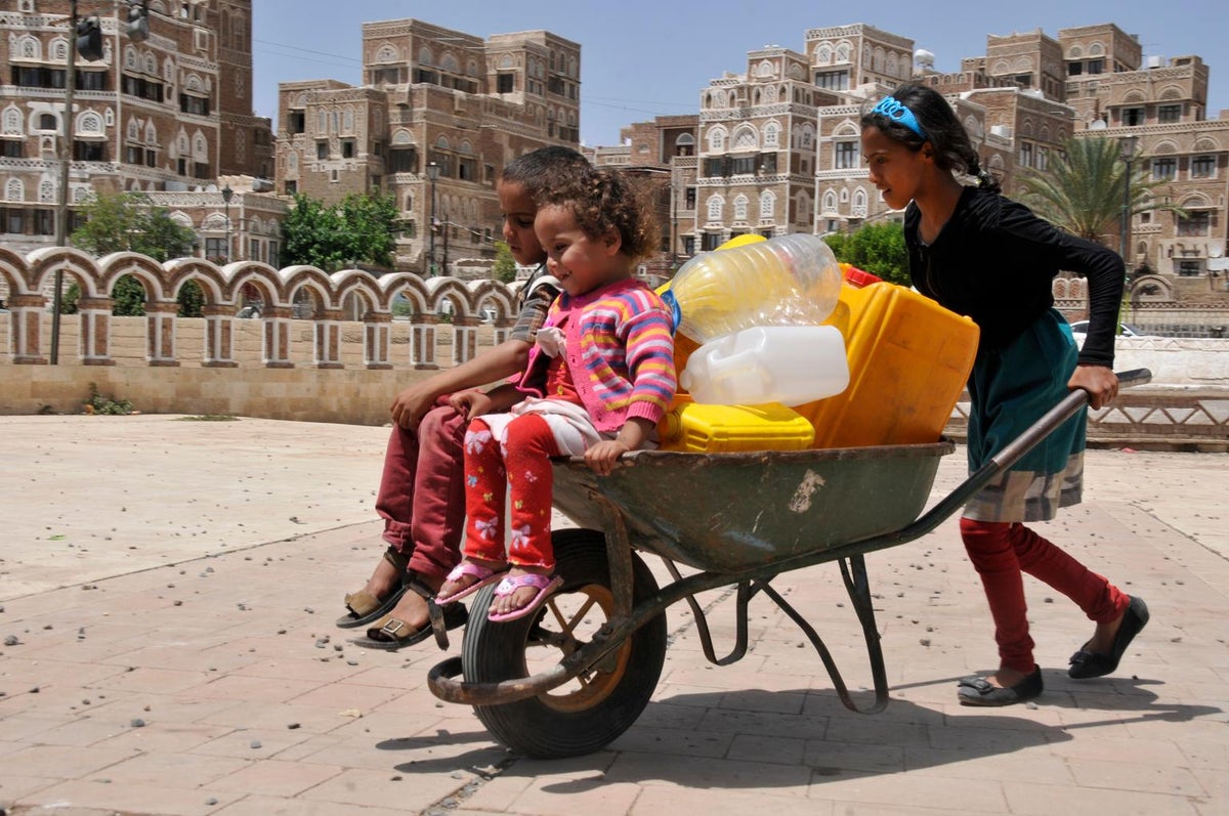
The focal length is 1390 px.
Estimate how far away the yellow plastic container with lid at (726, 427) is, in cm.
346.5
